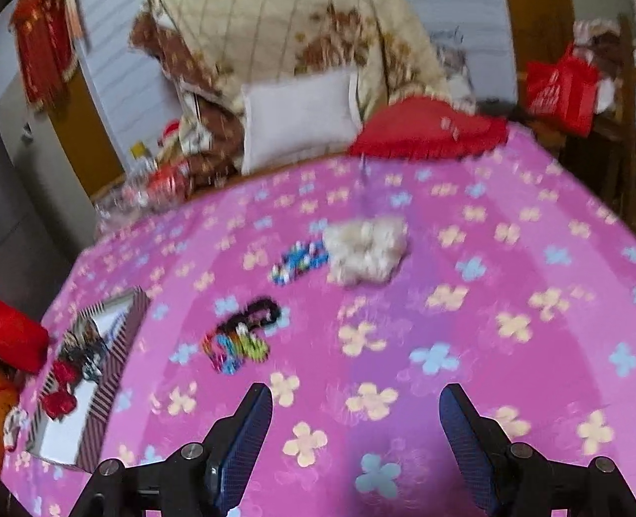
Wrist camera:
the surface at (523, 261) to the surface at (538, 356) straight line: 5.7 inches.
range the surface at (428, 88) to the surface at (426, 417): 40.6 inches.
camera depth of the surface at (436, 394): 9.3 inches.
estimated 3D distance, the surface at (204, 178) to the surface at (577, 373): 43.7 inches.
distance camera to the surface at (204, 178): 39.9 inches.
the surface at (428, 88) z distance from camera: 35.3 inches.
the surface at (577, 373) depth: 7.6 inches.
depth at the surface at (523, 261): 12.8 inches.
